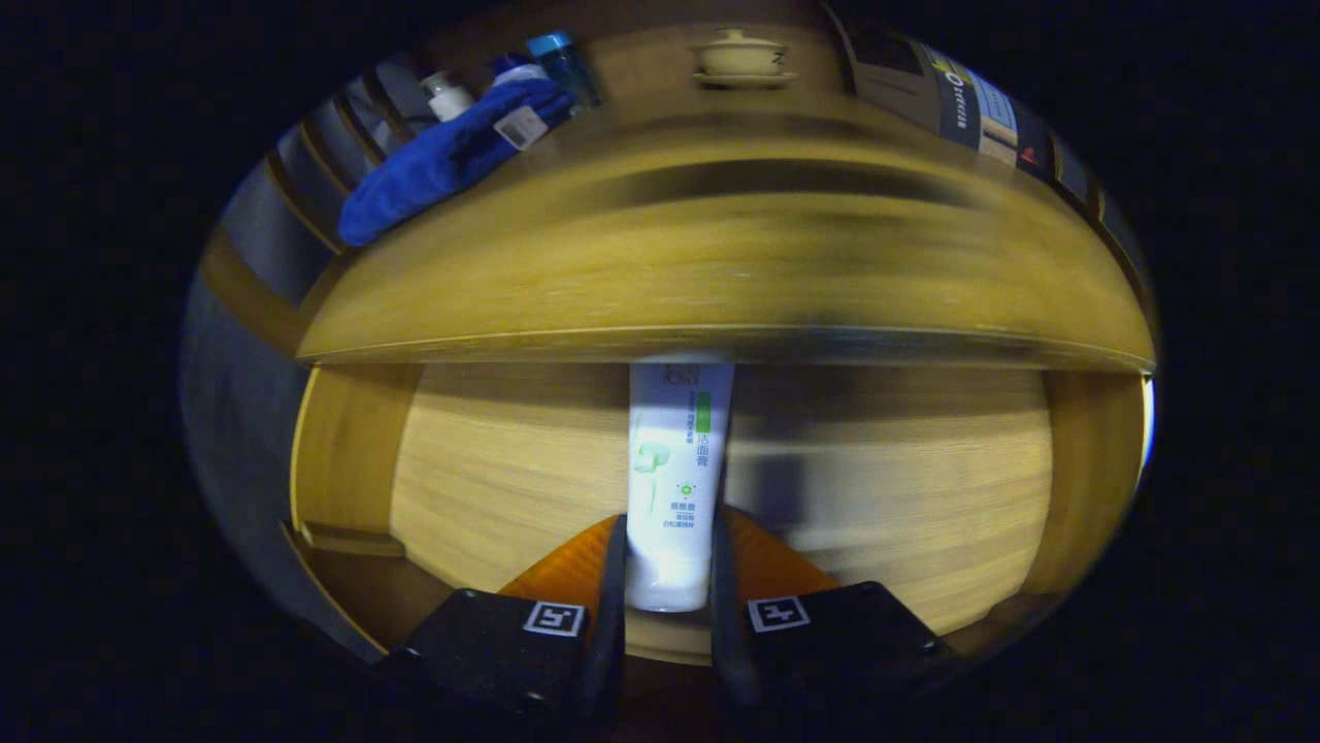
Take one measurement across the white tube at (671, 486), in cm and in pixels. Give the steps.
True size ≈ 3.6 cm
Edges: (629, 485), (721, 488)
Size in the image = √((721 - 629)² + (488 - 485)²) = 92 px
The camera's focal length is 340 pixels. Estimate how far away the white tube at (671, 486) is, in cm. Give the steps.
Distance = focal length · true size / size in the image = 340 · 3.6 / 92 = 13.3 cm
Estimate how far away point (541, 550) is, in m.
0.179
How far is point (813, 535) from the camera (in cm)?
14.9
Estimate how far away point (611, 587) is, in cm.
8.3
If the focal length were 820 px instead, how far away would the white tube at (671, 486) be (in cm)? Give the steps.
Distance = focal length · true size / size in the image = 820 · 3.6 / 92 = 32.1 cm
